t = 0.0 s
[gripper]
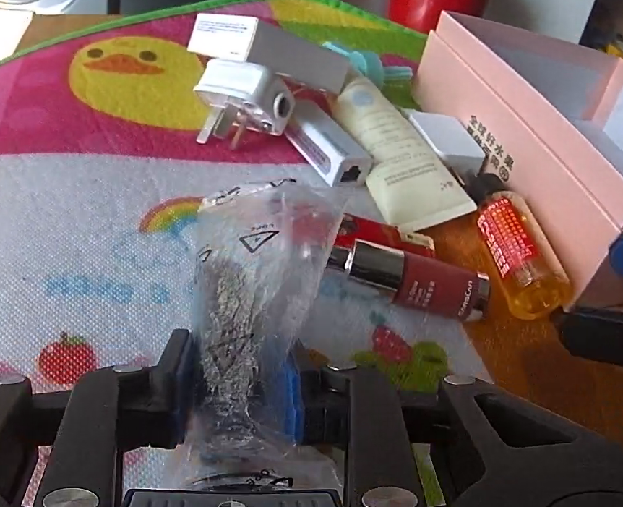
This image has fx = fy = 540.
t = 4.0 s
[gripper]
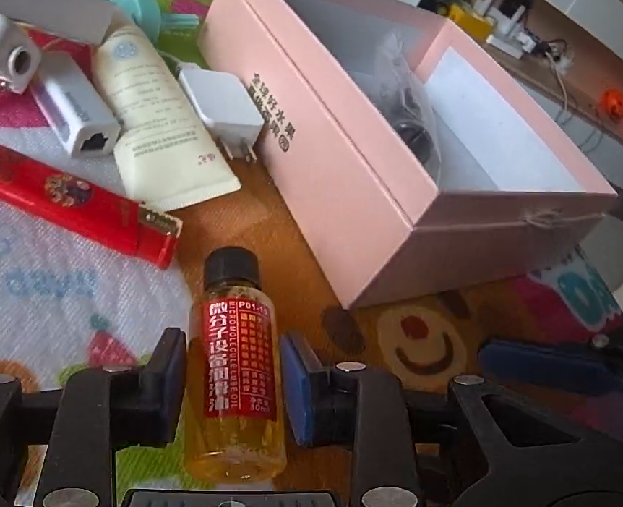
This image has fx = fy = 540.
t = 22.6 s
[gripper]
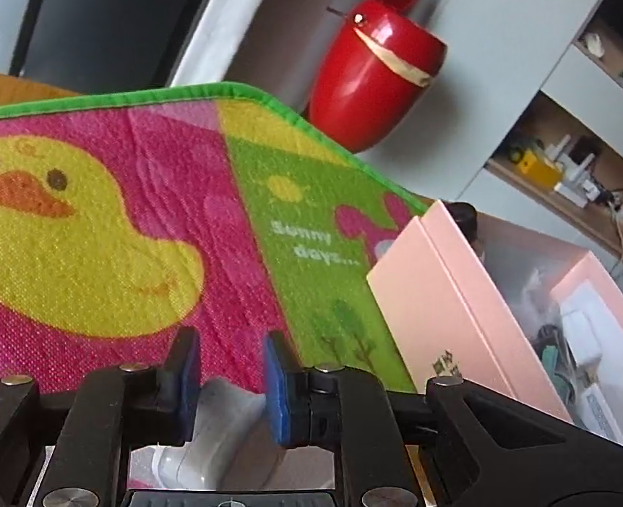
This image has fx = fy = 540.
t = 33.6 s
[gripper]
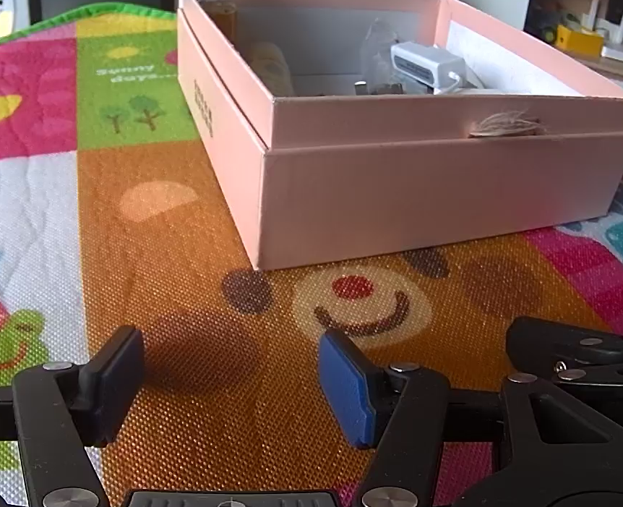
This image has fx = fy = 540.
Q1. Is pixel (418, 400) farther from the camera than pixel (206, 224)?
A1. No

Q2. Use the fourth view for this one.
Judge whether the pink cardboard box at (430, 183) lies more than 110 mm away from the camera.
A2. Yes

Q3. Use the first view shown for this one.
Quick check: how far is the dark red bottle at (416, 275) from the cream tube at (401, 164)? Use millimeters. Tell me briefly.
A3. Roughly 82 mm.

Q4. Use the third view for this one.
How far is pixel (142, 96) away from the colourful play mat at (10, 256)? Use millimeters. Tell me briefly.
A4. Straight line: 166 mm.

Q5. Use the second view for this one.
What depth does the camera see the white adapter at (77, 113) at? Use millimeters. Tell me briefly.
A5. 199 mm, roughly.

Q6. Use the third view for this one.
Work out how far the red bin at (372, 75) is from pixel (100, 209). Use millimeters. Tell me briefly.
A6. About 1038 mm, straight-line.

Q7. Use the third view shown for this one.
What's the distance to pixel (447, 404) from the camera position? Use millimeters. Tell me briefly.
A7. 91 mm or so.

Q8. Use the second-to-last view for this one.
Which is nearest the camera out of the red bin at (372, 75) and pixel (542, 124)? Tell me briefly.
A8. Should be the red bin at (372, 75).

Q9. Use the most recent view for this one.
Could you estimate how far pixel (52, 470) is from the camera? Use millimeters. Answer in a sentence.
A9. It's 65 mm away.

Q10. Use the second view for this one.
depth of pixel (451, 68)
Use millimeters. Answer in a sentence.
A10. The camera is 402 mm from pixel (451, 68).

